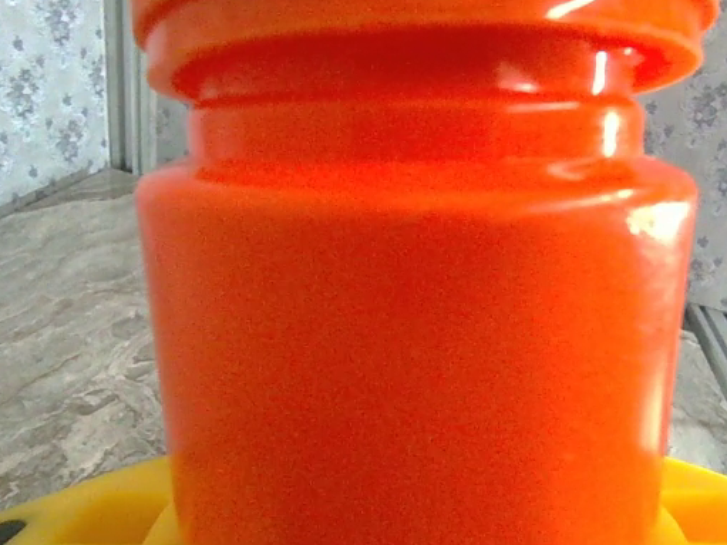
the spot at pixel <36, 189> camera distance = 62.0 centimetres.
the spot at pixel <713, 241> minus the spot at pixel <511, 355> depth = 57.0 centimetres.
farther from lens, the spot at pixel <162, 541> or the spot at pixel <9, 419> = The spot at pixel <9, 419>.
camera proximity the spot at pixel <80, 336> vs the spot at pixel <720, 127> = The spot at pixel <80, 336>.
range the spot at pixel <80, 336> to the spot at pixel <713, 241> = 65.0 centimetres.
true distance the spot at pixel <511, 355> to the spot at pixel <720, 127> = 65.5 centimetres.
